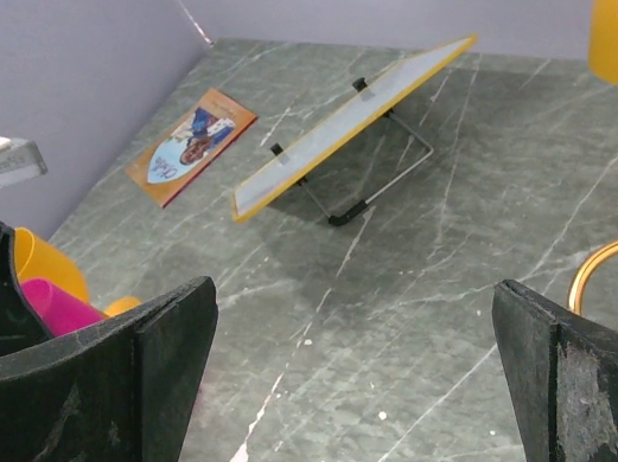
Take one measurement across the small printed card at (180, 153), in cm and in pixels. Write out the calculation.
Real span ≈ 19.5 cm
Edge pixels: (143, 189), (234, 102)
Span in pixels = √((234 − 143)² + (189 − 102)²) = 126 px
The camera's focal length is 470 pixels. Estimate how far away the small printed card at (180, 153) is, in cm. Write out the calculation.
Distance = focal length × real span / span in pixels = 470 × 19.5 / 126 = 72.7 cm
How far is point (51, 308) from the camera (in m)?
0.371
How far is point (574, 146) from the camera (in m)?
0.511
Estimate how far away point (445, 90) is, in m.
0.622
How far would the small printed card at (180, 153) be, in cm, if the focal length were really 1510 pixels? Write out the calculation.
Distance = focal length × real span / span in pixels = 1510 × 19.5 / 126 = 233.7 cm
